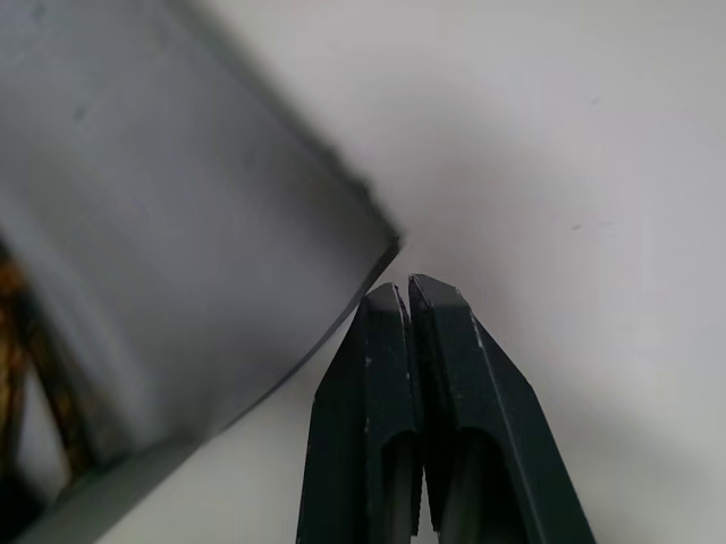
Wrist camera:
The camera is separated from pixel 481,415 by 60 mm.
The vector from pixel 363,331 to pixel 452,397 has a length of 19 mm.
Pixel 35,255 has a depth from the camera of 130 mm.
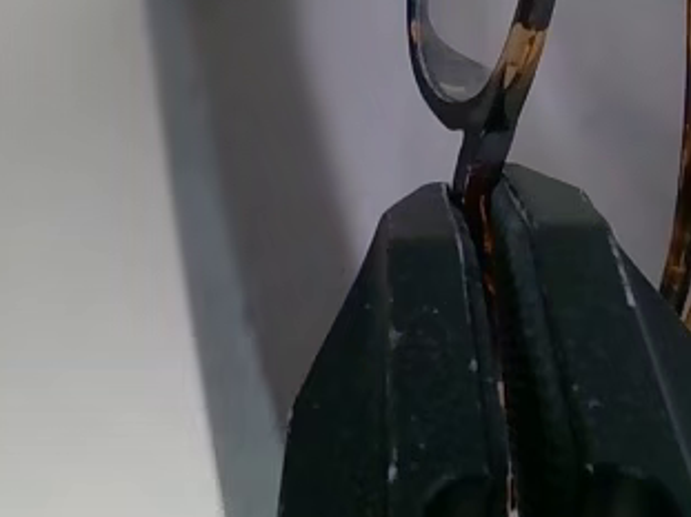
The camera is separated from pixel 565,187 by 85 mm.
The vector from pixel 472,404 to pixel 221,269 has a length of 117 mm.
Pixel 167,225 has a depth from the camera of 178 mm.
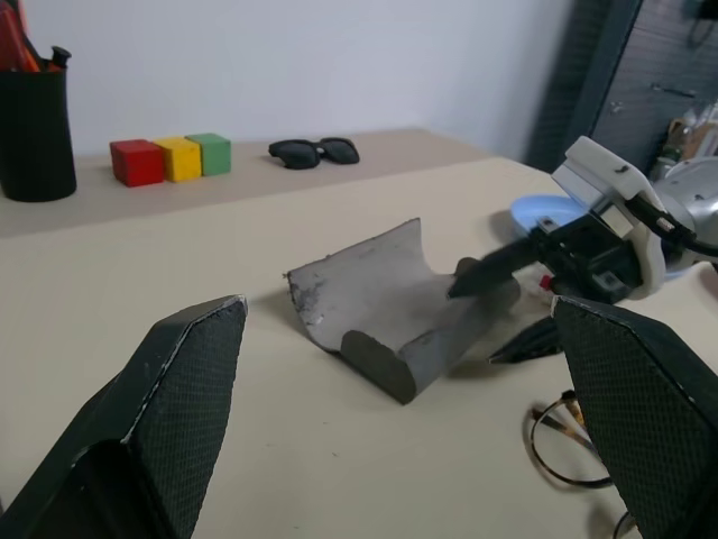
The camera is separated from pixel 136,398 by 61 mm.
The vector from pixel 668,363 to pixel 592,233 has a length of 220 mm.
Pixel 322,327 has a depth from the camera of 302 mm.
